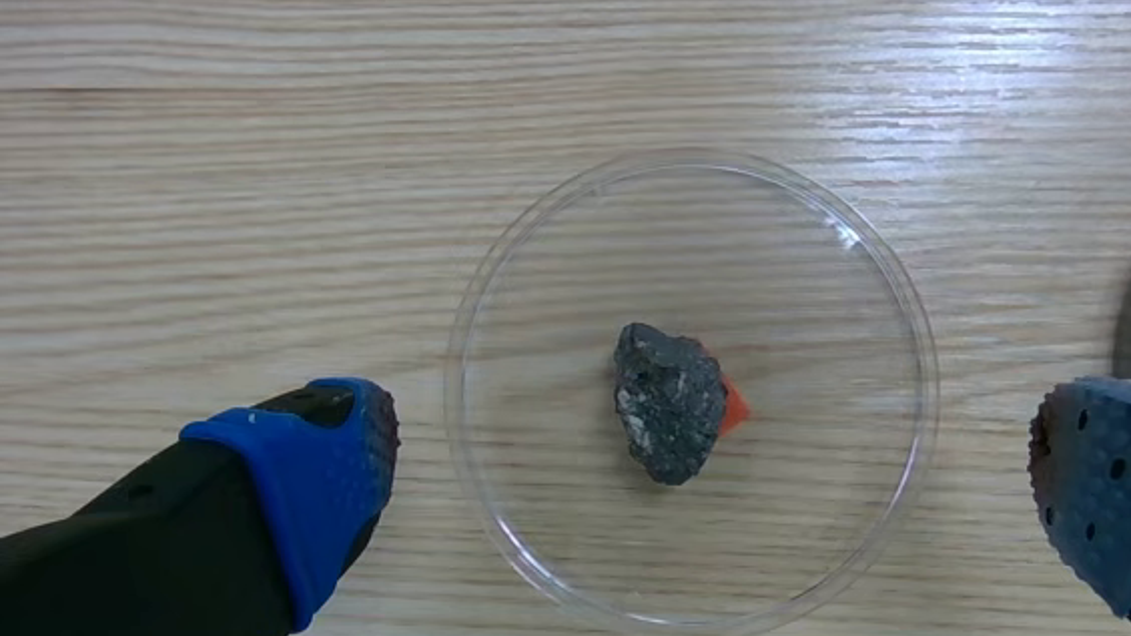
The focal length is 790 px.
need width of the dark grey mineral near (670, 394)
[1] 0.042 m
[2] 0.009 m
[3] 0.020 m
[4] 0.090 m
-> [3]
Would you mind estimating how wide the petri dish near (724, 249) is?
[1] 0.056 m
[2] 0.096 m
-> [2]
